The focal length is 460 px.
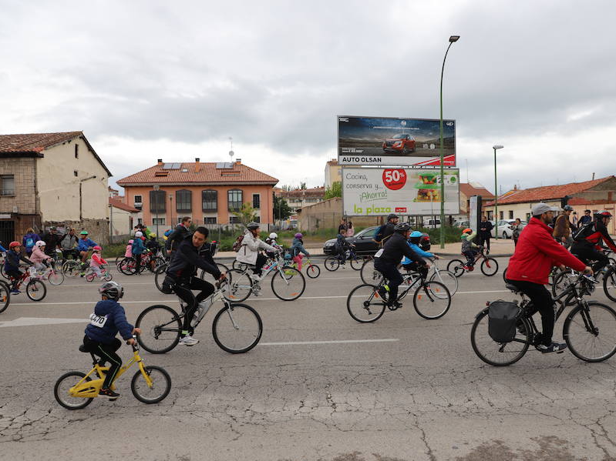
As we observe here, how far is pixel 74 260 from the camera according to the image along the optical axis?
51.7ft

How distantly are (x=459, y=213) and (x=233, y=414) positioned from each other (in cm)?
3017

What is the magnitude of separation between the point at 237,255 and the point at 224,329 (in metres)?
4.43

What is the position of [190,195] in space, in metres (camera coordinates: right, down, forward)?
(-15.51, -4.61, 62.08)

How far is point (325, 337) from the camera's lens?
6.45m

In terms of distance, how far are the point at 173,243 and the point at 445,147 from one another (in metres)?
26.0

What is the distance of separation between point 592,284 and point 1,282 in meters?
10.0

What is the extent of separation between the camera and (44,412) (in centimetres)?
414

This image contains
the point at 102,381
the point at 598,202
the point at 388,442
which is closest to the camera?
the point at 388,442

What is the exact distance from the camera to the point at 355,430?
143 inches

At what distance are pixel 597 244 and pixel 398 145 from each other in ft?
75.4

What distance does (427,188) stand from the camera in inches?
1213

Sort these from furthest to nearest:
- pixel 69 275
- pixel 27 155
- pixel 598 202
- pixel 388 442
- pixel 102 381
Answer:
pixel 598 202, pixel 27 155, pixel 69 275, pixel 102 381, pixel 388 442

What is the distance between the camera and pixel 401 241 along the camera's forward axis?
727cm

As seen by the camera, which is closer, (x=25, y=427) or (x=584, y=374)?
(x=25, y=427)

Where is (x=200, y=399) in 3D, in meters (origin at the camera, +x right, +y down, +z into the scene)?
(-1.00, 1.57, 4.34)

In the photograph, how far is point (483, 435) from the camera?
3463mm

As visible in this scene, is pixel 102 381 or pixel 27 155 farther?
pixel 27 155

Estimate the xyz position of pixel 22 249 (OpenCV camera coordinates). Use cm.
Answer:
(-1487, 100, 2466)

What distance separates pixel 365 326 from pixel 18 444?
4.70m

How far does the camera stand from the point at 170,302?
9574mm

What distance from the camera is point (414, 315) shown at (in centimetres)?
784

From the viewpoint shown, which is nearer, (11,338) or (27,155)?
(11,338)
